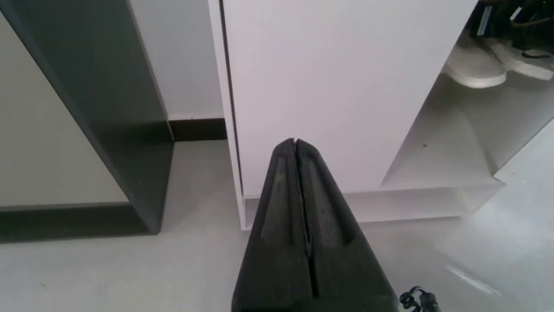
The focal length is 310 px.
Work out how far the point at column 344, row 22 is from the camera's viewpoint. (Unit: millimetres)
About 307 mm.
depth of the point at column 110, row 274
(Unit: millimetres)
About 594 mm.
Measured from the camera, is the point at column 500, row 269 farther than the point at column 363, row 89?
Yes.
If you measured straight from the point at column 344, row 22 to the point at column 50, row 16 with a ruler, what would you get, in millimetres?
About 304 mm.
